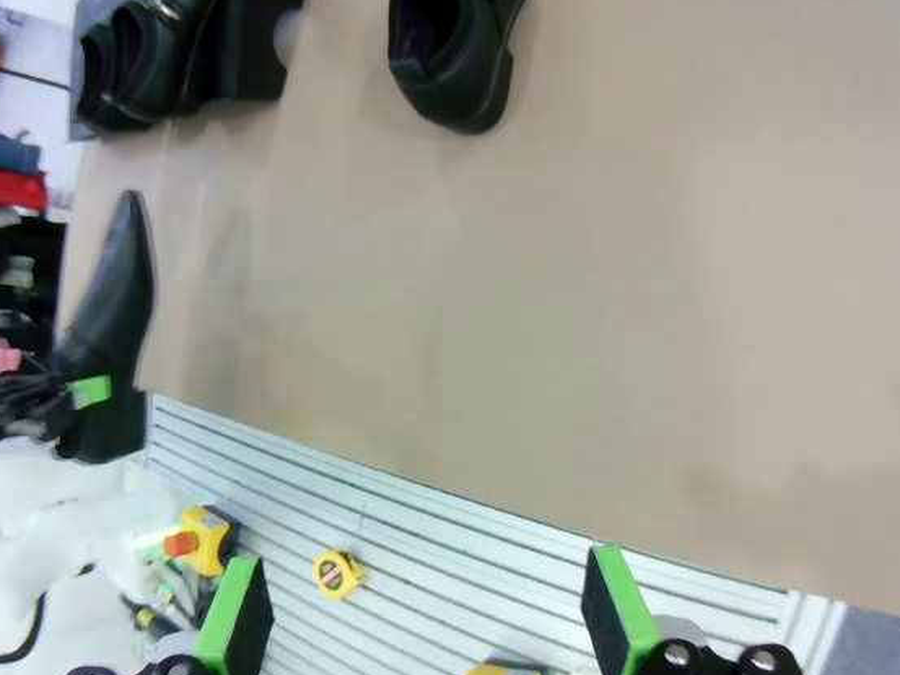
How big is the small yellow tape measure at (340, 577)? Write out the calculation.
Real size ≈ 5.8 cm
Endpoints: (323, 553), (351, 591)
Size in the image = sqrt((351 - 323)^2 + (591 - 553)^2) = 47 px
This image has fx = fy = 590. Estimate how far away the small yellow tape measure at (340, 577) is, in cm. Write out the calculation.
Depth = focal length * real size / size in the image = 590 * 5.8 / 47 = 72.8 cm
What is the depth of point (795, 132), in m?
0.313
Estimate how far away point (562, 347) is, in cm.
41.7
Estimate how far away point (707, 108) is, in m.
0.346
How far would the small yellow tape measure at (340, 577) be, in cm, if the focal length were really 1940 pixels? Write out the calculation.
Depth = focal length * real size / size in the image = 1940 * 5.8 / 47 = 239.4 cm
